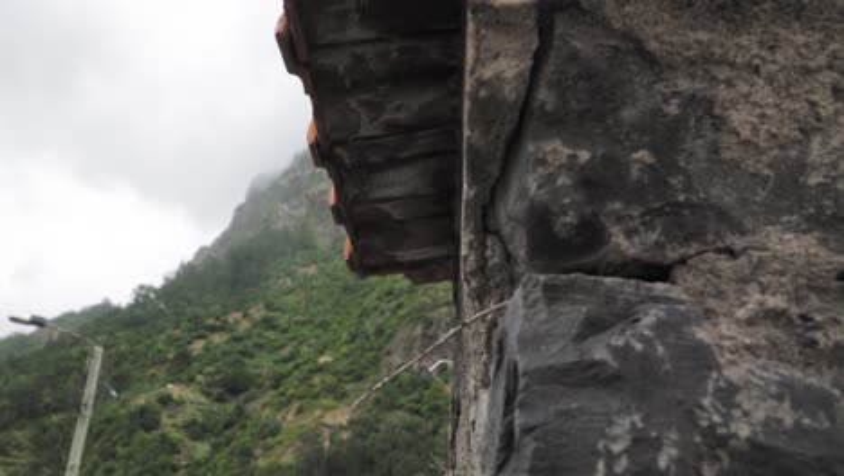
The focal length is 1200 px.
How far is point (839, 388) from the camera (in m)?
1.320
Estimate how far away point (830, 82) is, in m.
1.453
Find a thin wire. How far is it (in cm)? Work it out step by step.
Position in the image: (428, 352)
Endpoints: (352, 404), (507, 300)
Size in the image = √((507 - 352)² + (404 - 300)²) = 187 px
Real size ≈ 24.0 cm
Distance from the camera = focal length · real size / size in the image = 1200 · 24.0 / 187 = 154.0 cm
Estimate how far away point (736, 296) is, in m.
1.386
